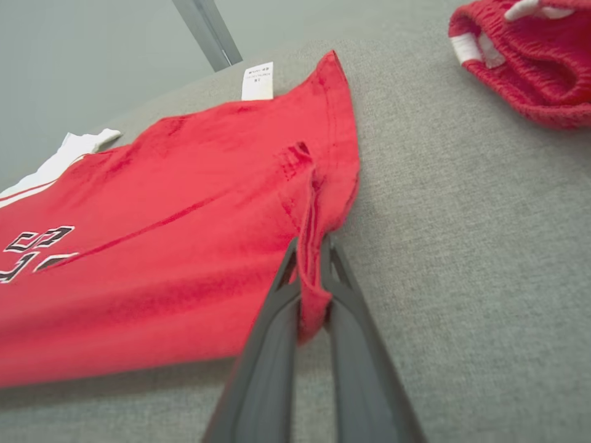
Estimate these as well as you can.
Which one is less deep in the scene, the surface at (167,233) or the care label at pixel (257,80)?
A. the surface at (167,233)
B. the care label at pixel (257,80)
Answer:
A. the surface at (167,233)
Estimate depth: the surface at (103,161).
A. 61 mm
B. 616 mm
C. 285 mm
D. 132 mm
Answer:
C. 285 mm
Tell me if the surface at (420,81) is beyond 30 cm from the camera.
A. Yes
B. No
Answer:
B. No
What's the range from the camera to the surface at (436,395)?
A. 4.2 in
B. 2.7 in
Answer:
A. 4.2 in
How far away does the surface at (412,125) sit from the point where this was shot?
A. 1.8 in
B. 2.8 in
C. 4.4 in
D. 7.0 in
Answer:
D. 7.0 in
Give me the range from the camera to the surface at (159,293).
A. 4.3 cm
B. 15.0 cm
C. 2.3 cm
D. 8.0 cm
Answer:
B. 15.0 cm
